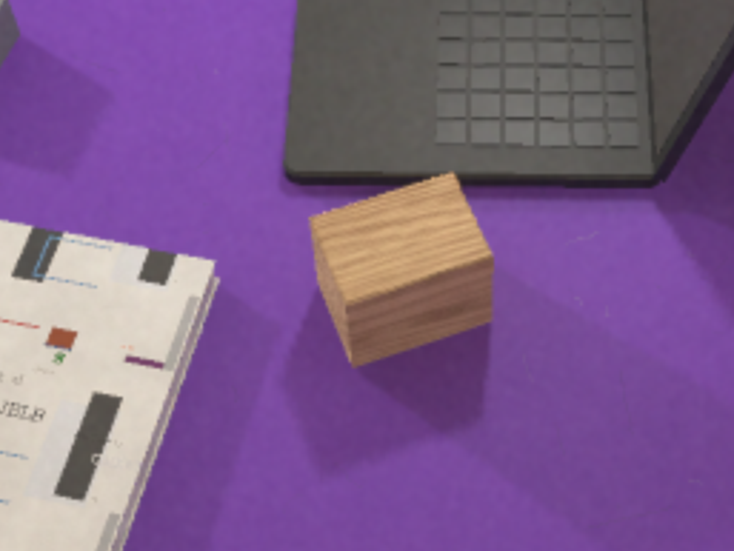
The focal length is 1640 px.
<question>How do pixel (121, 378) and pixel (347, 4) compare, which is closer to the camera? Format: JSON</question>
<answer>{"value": "pixel (121, 378)"}</answer>
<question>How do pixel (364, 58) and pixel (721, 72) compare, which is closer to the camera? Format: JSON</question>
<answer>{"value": "pixel (721, 72)"}</answer>
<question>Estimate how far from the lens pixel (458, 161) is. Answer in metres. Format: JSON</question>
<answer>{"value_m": 0.89}</answer>
